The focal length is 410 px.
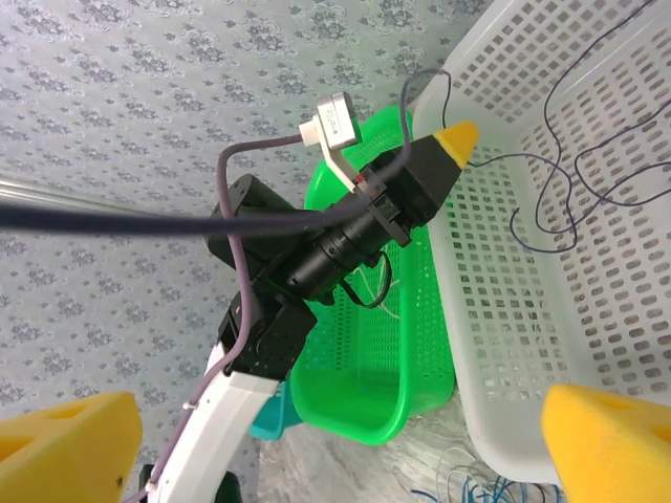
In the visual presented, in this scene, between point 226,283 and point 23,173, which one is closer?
point 23,173

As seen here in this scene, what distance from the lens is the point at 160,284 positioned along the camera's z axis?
0.97 m

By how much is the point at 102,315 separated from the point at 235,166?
44.2 centimetres

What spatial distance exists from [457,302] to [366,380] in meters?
0.31

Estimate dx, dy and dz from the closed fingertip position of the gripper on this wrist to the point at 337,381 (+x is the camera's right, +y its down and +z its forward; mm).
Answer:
(-1, 153, 499)

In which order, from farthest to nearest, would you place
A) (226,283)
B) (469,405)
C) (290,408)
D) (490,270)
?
(226,283)
(290,408)
(490,270)
(469,405)

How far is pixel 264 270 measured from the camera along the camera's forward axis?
331mm

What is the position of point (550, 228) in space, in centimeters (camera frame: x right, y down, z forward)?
(19.3, -2.1, 36.8)

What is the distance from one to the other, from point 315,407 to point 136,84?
543 millimetres

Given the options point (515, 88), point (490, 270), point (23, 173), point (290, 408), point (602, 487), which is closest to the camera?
point (602, 487)

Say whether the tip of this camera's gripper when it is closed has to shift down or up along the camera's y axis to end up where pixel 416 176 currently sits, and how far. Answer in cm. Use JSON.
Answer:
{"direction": "up", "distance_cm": 9.1}

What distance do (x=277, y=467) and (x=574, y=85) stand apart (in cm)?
79.4

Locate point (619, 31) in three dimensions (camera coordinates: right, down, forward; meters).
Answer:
(0.223, -0.174, 0.320)

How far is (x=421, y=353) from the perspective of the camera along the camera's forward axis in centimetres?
40.1

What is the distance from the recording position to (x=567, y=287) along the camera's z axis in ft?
1.13

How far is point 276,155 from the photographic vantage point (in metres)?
0.79

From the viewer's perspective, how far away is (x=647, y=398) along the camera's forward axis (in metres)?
0.28

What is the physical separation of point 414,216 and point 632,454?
0.26m

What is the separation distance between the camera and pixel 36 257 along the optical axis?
859 mm

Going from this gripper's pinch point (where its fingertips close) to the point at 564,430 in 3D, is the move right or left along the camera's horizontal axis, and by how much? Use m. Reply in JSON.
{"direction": "right", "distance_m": 0.047}

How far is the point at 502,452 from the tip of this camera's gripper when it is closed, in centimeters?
22.3

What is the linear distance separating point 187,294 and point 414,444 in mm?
695

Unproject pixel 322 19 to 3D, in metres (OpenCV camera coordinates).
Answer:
(-0.019, -0.296, 0.517)

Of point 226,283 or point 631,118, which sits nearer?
point 631,118

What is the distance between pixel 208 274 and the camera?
40.68 inches

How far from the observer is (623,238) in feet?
1.02

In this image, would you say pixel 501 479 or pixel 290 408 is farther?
pixel 290 408
